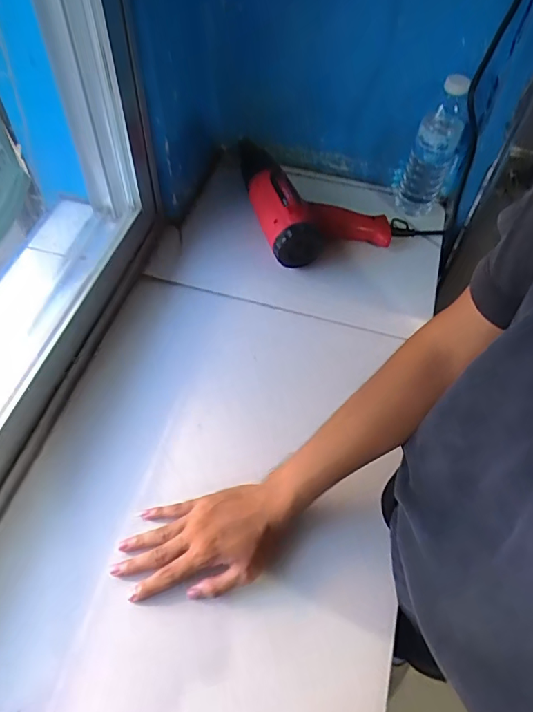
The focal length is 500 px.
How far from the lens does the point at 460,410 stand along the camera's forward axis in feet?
1.19

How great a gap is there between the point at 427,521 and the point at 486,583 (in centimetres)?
9.9

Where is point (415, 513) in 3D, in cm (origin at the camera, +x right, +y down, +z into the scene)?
(12.5, 13.2, 41.9)

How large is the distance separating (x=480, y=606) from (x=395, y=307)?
17.41 inches

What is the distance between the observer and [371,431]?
459 millimetres

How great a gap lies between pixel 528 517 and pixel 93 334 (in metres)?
0.54

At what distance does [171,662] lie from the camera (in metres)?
0.47

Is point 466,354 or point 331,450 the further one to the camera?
point 331,450

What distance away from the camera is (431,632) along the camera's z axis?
0.36 m

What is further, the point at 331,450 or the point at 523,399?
the point at 331,450

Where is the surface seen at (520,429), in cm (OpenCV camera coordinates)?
(15.1, 4.4, 29.7)

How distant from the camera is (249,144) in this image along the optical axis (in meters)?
0.81

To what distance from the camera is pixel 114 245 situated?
663mm

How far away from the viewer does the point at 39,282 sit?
69.1 centimetres

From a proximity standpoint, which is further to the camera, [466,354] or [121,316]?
[121,316]

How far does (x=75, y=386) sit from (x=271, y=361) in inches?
10.08

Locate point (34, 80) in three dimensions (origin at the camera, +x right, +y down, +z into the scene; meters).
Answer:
(-0.306, -0.362, 0.655)

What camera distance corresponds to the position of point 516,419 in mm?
302

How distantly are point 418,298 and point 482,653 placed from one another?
483mm

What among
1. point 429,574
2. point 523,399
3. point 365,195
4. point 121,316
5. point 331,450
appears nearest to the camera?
point 523,399

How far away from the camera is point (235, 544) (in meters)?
0.48

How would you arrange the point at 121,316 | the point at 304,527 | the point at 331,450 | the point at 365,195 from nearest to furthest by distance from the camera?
1. the point at 331,450
2. the point at 304,527
3. the point at 121,316
4. the point at 365,195

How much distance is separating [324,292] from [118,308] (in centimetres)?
28.1
